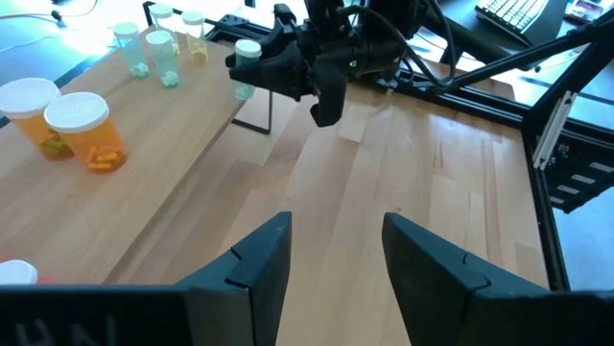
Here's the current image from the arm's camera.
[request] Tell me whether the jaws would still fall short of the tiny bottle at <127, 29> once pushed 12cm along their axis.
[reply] Yep
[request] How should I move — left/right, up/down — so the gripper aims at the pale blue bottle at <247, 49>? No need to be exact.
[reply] Left: 8cm; up: 7cm
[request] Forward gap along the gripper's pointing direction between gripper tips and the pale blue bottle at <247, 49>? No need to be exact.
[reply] 26cm
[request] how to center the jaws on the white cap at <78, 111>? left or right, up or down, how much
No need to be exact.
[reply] Left: 20cm; up: 2cm
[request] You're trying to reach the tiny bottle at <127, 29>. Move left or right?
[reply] Left
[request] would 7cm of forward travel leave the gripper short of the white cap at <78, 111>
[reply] Yep
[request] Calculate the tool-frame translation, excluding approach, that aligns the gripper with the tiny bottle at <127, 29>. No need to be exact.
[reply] Left: 21cm; up: 9cm
